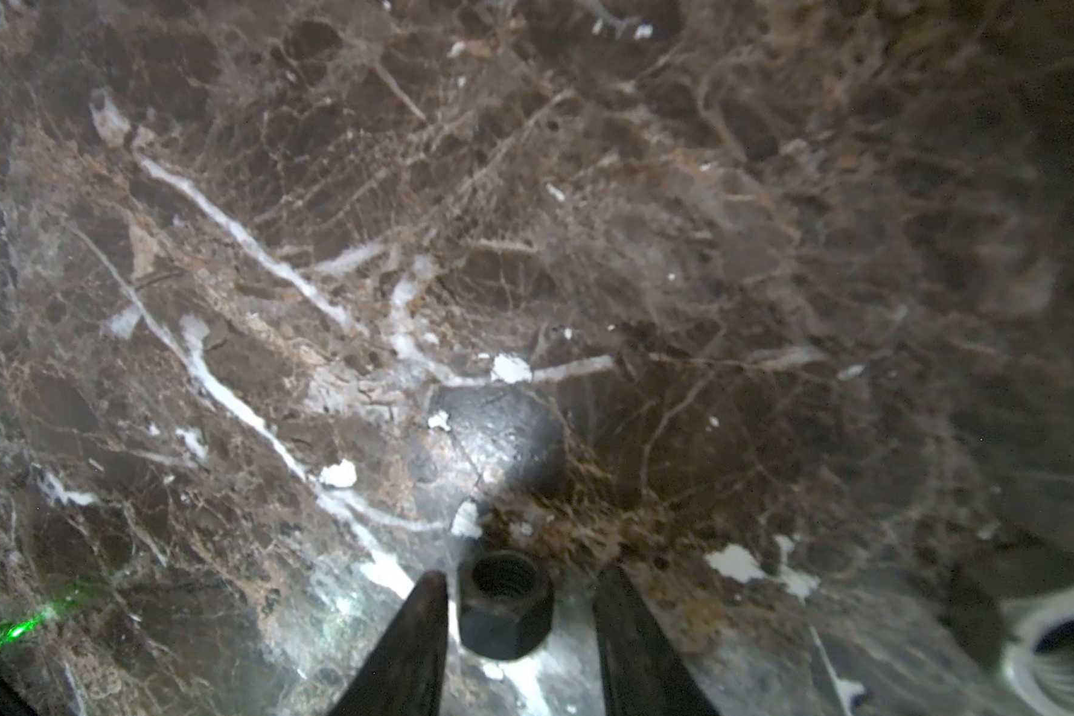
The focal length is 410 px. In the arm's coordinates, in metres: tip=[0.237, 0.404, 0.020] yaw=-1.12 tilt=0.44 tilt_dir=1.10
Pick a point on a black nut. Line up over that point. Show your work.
Black nut: pixel (505, 584)
Going straight down, the gripper lands at: (523, 591)
Gap right in the picture ≈ -0.004 m
Gap up in the picture ≈ 0.003 m
Picture right, in the arm's axes = (cos(yaw), sin(yaw)) = (cos(-1.12), sin(-1.12)) = (0.436, -0.900)
Picture up, in the arm's axes = (-sin(yaw), cos(yaw)) = (0.900, 0.436)
Move = gap right × picture right + gap up × picture up = -0.004 × (0.436, -0.900) + 0.003 × (0.900, 0.436) = (0.001, 0.005) m
New position = tip + move = (0.237, 0.404) + (0.001, 0.005) = (0.238, 0.409) m
Distance to move = √(0.001² + 0.005²) = 0.005 m
Already lined up (within 0.02 m)? 0.005 < 0.02, so yes
